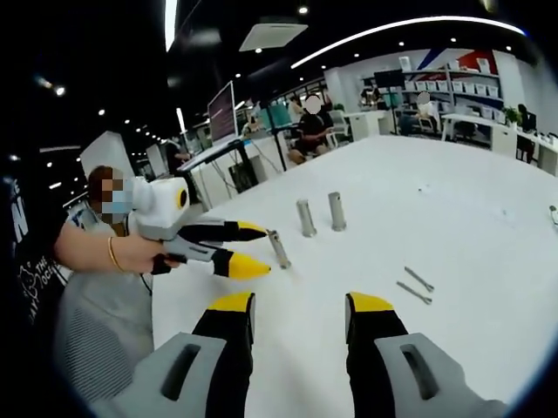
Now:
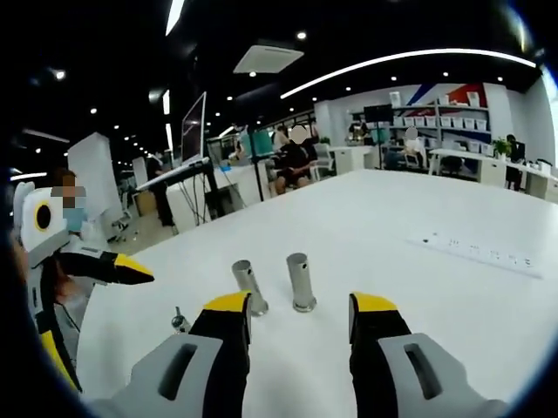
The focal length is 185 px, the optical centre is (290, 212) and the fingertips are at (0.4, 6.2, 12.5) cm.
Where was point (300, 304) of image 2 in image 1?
[335, 224]
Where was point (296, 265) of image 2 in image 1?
[332, 196]
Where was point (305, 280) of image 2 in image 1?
[338, 209]
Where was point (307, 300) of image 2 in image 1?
[340, 222]
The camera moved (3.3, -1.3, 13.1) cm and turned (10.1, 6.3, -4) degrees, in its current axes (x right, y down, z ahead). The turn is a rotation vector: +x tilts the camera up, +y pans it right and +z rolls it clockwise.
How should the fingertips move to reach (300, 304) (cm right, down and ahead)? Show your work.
In image 1: (335, 224)
Lens distortion: too large to triangulate
Depth by eye ≈ 17.1 cm
Right of the camera ≈ 1.0 cm
Down from the camera ≈ 9.3 cm
From the fingertips = (right, down, depth) − fingertips = (1.0, 9.3, 17.1) − (0.4, 6.2, 12.5) = (0.6, 3.1, 4.6) cm
Between the fingers? no
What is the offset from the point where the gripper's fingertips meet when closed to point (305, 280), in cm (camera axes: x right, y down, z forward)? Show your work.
In image 1: (338, 209)
Lens distortion: too large to triangulate
Depth by eye ≈ 16.3 cm
Right of the camera ≈ 1.4 cm
Down from the camera ≈ 6.3 cm
From the fingertips = (right, down, depth) − fingertips = (1.4, 6.3, 16.3) − (0.4, 6.2, 12.5) = (1.0, 0.1, 3.8) cm
Between the fingers? no
